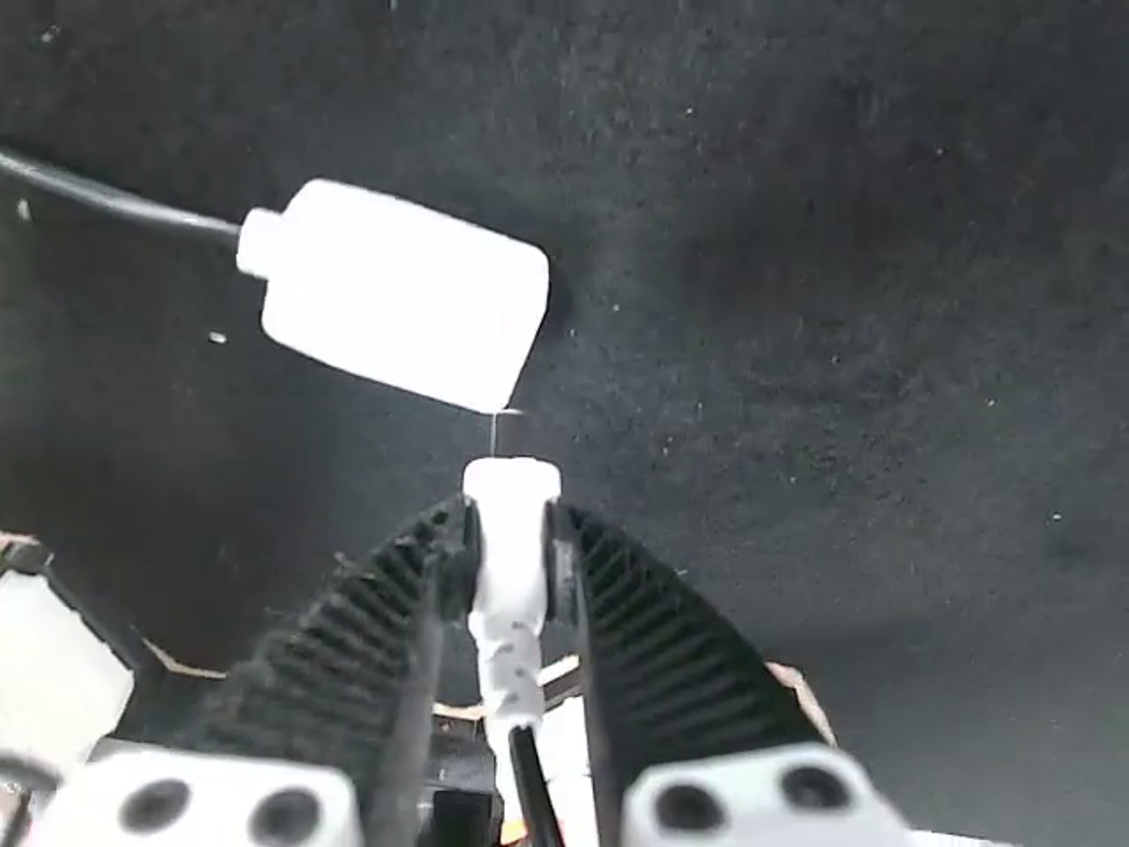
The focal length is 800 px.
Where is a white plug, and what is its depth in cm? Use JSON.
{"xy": [406, 295], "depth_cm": 14.5}
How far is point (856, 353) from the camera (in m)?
0.175
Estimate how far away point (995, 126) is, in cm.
14.3
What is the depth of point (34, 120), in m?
0.144
